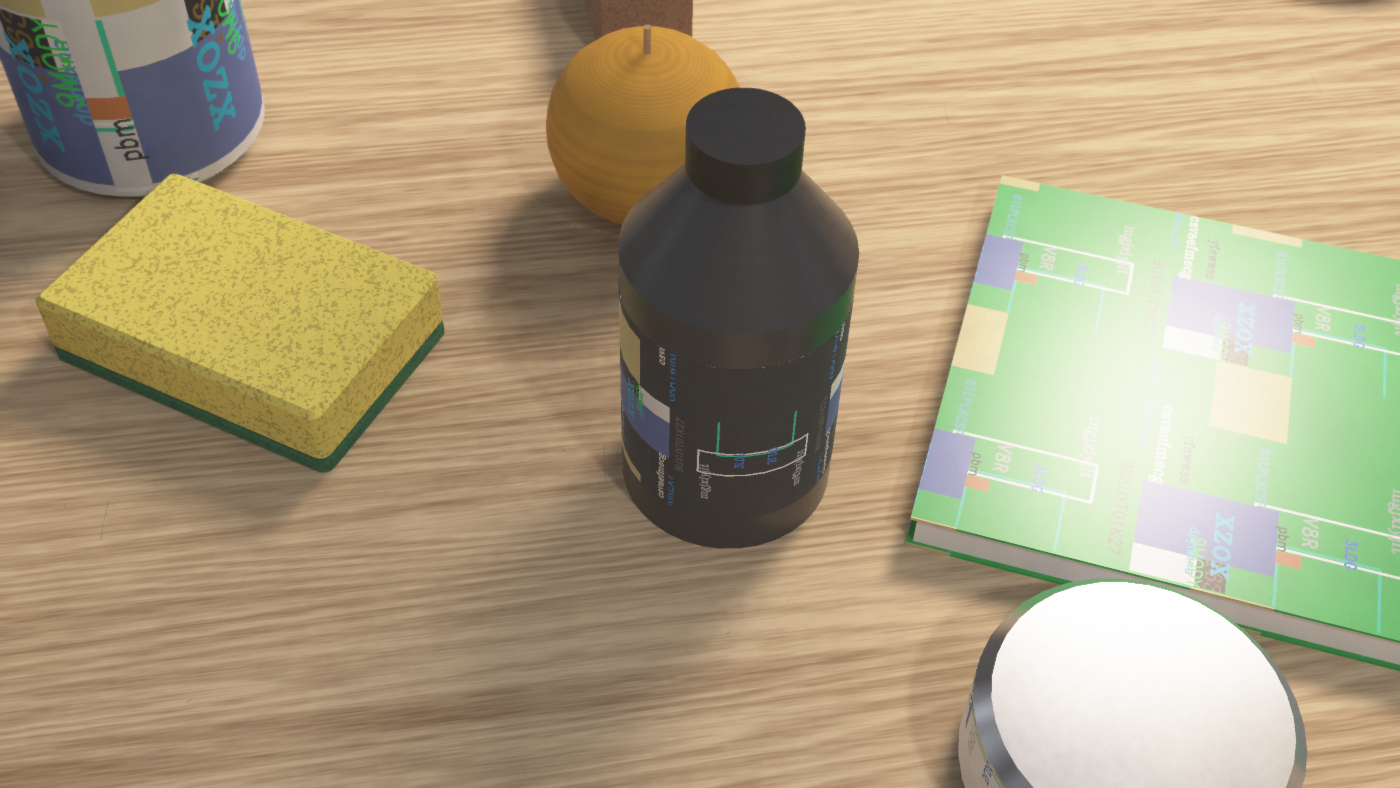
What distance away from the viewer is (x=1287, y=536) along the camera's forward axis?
1.540 feet

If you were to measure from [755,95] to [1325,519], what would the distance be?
0.714ft

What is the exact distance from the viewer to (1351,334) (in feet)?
1.719

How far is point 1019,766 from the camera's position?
0.395m

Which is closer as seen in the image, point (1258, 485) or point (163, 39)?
point (1258, 485)

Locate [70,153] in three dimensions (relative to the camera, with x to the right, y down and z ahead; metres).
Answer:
(-0.219, -0.084, 0.553)

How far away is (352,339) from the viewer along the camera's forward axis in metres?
0.492

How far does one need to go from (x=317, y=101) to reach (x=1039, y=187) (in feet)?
0.900

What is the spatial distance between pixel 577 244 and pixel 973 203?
14.6 cm

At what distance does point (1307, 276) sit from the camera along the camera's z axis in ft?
1.776

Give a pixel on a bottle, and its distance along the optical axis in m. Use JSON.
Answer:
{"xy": [733, 329], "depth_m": 0.406}

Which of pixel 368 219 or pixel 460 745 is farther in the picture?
pixel 368 219

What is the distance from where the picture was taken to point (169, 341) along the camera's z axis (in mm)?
489

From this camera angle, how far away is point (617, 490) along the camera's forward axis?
19.37 inches

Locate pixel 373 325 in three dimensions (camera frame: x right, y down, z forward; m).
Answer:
(-0.102, -0.021, 0.496)

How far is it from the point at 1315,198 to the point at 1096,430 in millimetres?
164

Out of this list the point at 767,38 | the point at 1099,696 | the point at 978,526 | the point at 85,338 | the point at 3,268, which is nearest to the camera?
the point at 1099,696

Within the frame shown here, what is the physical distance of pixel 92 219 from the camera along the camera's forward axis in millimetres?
565
